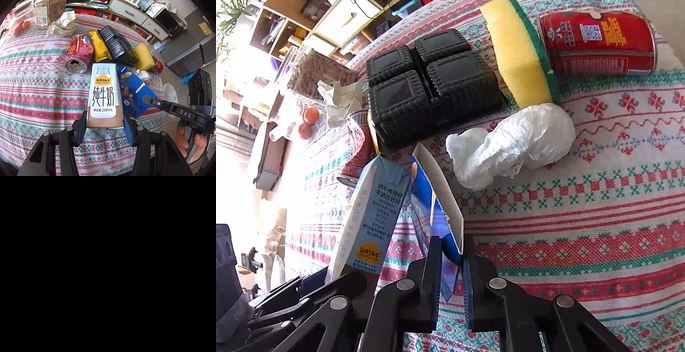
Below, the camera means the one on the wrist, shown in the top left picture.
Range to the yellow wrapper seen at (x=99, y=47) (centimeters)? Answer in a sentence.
The yellow wrapper seen at (x=99, y=47) sits 17.4 centimeters from the camera.
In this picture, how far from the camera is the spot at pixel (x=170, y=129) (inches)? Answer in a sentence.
The depth of the spot at pixel (x=170, y=129) is 31.7 inches.
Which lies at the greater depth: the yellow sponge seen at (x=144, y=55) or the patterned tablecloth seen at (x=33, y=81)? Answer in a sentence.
When the yellow sponge seen at (x=144, y=55) and the patterned tablecloth seen at (x=33, y=81) are compared by camera distance, the farther is the yellow sponge.
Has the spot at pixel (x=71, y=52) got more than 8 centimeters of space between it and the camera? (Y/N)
Y.
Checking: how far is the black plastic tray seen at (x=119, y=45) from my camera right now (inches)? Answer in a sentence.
Measured from the camera, the black plastic tray seen at (x=119, y=45) is 6.5 inches away.
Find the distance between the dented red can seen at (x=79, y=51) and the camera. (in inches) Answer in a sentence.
In this image, the depth of the dented red can seen at (x=79, y=51) is roughly 5.9 inches.
